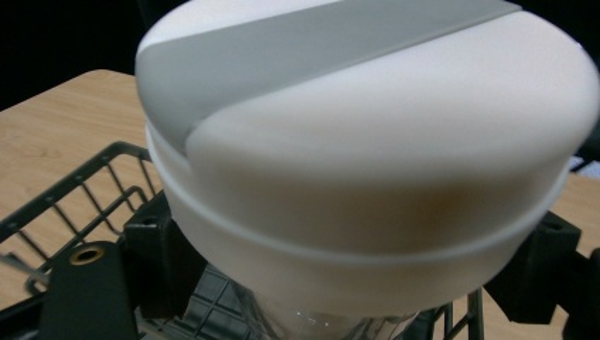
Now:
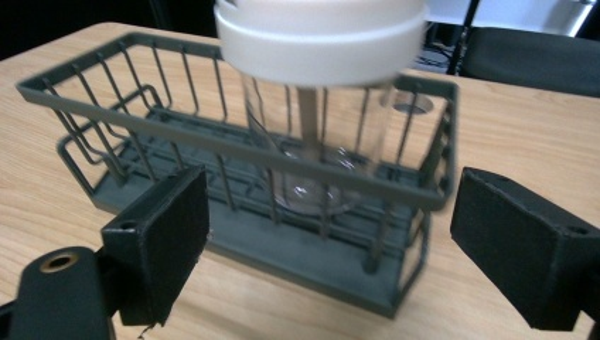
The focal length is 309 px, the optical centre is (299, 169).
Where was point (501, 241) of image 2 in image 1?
on the gripper
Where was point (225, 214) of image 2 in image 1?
out of view
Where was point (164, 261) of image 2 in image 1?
on the gripper
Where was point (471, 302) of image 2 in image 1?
out of view
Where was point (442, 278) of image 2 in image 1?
out of view
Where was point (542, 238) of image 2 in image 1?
on the gripper
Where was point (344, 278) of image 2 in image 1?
out of view
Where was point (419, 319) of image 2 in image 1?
out of view
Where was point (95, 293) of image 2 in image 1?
on the gripper
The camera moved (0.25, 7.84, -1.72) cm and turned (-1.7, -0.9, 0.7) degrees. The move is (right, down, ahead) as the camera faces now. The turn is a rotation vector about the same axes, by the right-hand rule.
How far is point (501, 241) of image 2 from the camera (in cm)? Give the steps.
In image 1: it moves with the camera, so can't triangulate
Depth by eye ≈ 7.4 cm
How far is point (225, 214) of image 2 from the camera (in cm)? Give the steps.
In image 1: out of view, so can't triangulate
Depth by eye ≈ 20.9 cm
